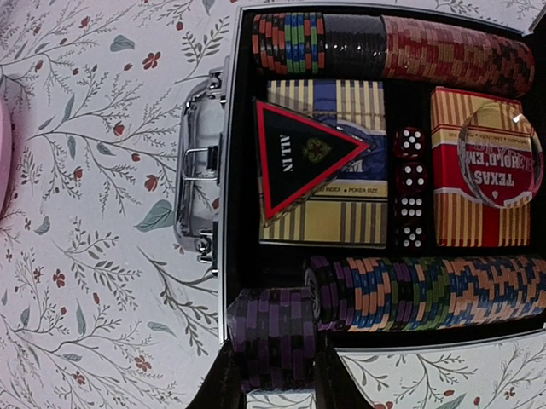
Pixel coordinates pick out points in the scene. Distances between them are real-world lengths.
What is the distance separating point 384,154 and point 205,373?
0.595 feet

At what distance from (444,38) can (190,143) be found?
0.549ft

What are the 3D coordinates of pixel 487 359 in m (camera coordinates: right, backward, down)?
(0.152, -0.147, 0.111)

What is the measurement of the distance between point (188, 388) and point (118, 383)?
69 mm

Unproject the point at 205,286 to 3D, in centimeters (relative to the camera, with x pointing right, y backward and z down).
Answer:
(-4.5, -17.9, 5.4)

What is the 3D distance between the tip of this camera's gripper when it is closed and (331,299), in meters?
0.042

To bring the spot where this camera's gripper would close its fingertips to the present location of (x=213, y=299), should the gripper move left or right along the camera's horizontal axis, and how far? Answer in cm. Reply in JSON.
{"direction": "left", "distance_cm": 4.0}

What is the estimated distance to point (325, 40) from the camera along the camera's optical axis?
13.8cm

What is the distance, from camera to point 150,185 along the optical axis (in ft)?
0.622

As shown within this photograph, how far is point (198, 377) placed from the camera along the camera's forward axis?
176mm

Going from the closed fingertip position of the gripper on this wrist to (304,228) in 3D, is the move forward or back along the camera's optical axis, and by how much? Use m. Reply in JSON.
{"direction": "forward", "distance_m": 0.050}

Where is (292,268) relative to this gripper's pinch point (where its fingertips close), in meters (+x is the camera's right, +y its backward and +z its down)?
(0.008, -0.063, -0.016)

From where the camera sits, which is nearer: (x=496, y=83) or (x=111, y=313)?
(x=496, y=83)

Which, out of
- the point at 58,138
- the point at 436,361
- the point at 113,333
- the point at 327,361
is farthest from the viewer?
the point at 58,138

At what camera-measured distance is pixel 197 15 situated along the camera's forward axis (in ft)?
0.640

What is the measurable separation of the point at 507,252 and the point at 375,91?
0.407 ft

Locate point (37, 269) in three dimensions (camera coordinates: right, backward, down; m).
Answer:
(-0.221, -0.204, 0.062)

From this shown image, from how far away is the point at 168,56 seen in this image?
19.6 centimetres

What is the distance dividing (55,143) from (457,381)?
1.242ft

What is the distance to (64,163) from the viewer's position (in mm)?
205

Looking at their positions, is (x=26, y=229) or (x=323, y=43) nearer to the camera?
(x=323, y=43)

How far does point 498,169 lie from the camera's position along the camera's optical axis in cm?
12.6

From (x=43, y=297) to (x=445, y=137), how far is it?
33.8 centimetres

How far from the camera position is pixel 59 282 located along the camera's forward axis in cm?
19.9

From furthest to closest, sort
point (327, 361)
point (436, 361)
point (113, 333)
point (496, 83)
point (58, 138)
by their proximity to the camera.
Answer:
1. point (58, 138)
2. point (113, 333)
3. point (436, 361)
4. point (496, 83)
5. point (327, 361)

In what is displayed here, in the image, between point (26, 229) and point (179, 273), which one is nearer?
point (179, 273)

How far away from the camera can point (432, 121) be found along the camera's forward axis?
0.148 m
